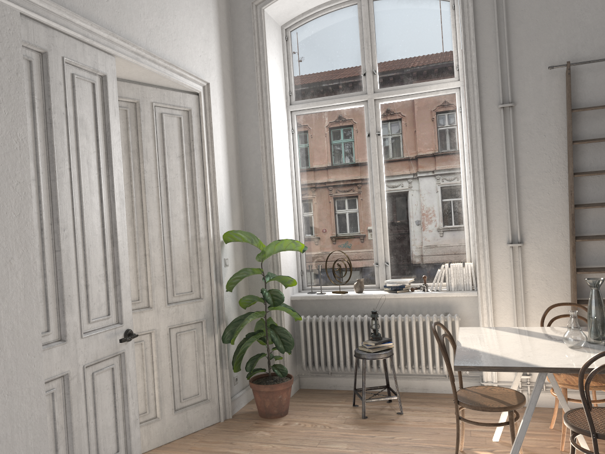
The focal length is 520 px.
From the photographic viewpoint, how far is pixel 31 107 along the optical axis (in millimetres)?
2792

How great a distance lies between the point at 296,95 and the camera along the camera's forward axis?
5.49 meters

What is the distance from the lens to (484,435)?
3851 millimetres

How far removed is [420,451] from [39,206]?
291cm

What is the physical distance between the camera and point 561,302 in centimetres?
429

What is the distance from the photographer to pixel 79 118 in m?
3.13

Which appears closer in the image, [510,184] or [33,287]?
[33,287]

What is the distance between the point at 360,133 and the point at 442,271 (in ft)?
5.23

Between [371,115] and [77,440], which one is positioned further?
[371,115]

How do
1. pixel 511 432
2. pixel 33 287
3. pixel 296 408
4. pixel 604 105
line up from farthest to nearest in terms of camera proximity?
pixel 296 408 → pixel 604 105 → pixel 511 432 → pixel 33 287

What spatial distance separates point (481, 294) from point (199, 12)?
3.44 metres

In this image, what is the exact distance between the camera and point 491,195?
444cm

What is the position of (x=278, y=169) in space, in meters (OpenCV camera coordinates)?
(-0.23, -0.61, 5.14)

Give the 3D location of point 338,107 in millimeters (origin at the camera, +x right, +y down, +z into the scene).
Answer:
(364, -1265, 5336)

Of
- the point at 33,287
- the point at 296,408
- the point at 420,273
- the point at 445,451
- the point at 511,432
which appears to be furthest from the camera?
the point at 420,273

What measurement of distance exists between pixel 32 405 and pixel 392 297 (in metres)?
3.19

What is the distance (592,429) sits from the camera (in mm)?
2689

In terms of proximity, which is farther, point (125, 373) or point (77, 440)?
point (125, 373)

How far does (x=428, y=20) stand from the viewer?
5055 mm

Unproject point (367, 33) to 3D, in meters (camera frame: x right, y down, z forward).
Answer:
(0.64, -1.96, 5.20)

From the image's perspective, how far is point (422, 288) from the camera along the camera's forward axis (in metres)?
4.97

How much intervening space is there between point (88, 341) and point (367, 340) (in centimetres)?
264

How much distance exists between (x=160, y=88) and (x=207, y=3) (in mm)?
1057
